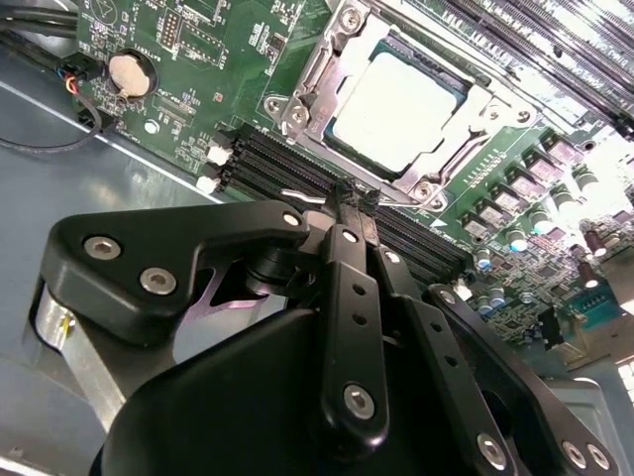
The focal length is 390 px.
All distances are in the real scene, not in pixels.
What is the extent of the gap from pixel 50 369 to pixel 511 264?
21.3cm

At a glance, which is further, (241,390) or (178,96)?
(178,96)

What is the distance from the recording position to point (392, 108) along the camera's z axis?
6.53 inches

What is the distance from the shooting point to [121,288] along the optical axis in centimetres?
6.7

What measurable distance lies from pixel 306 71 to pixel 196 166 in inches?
3.38

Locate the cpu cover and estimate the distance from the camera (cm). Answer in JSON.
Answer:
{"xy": [309, 80], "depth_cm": 16.8}

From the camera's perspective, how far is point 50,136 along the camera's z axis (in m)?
0.195

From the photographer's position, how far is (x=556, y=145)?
0.162 metres

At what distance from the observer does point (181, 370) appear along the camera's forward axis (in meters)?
0.063

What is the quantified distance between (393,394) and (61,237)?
0.230ft

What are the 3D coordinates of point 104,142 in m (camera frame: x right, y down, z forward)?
(-0.113, -0.050, 0.208)

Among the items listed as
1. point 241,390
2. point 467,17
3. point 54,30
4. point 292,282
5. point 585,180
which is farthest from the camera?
point 54,30

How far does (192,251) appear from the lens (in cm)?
8.3

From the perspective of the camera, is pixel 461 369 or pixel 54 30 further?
pixel 54 30

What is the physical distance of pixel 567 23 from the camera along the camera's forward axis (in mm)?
139

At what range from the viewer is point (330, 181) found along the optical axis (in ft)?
0.668

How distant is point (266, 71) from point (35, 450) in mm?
162

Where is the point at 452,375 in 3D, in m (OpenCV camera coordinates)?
(0.028, 0.028, 0.079)

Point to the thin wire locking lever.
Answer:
(302, 196)
